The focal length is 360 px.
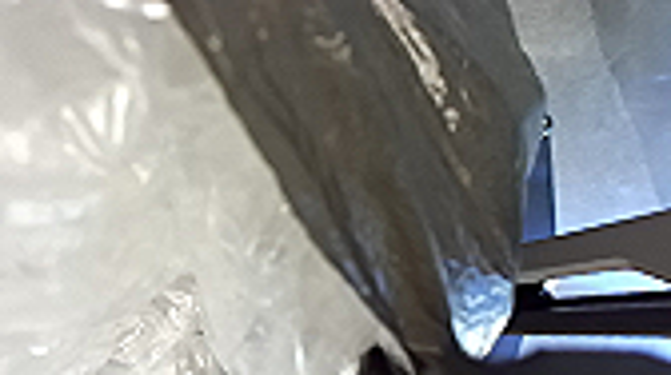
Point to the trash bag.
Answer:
(369, 149)

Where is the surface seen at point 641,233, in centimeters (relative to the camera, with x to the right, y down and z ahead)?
(20.2, 3.0, 23.9)

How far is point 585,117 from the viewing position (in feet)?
3.917

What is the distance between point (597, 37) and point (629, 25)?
0.663 feet

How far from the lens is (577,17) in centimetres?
113.4

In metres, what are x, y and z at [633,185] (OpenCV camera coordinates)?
(1.119, -0.008, 1.361)

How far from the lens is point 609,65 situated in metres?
1.231

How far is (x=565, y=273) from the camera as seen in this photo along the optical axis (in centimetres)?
27.3

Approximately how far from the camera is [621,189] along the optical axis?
1326mm

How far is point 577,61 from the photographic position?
3.777 ft

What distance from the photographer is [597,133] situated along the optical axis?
4.039 feet

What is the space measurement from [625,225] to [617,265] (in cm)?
2.8

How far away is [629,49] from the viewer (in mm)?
1280
